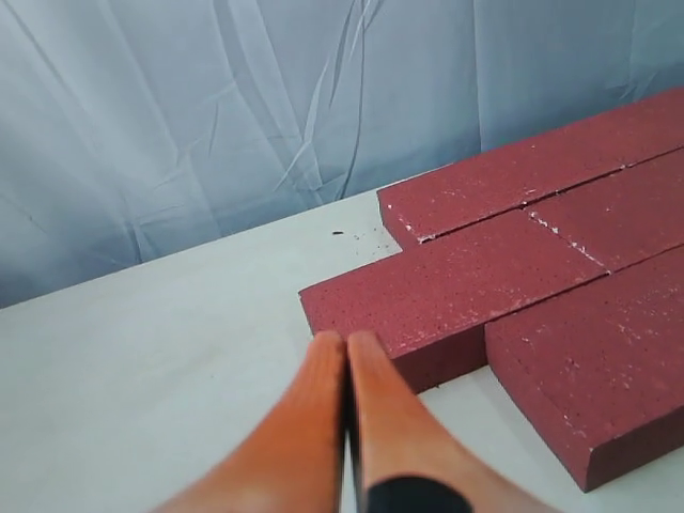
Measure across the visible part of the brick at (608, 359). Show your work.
Real size ≈ 12.9 cm
Endpoints: (579, 287), (649, 461)
Size in the image = √((649 - 579)² + (461 - 287)²) = 188 px
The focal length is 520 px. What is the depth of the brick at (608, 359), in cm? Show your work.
Depth = focal length × real size / size in the image = 520 × 12.9 / 188 = 35.7 cm
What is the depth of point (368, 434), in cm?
7.6
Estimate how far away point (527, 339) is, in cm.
39.1
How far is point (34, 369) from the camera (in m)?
0.549
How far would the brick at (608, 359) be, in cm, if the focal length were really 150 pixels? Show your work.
Depth = focal length × real size / size in the image = 150 × 12.9 / 188 = 10.3 cm
